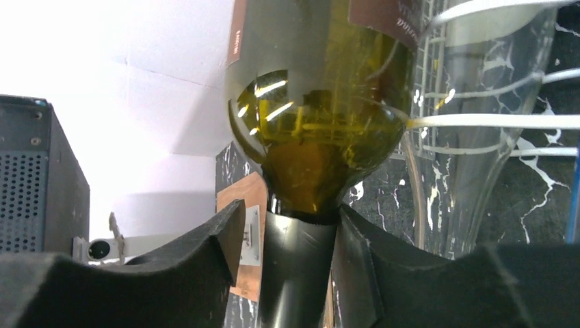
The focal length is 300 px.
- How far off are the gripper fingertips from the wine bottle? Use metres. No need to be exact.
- I estimate 0.08 metres.
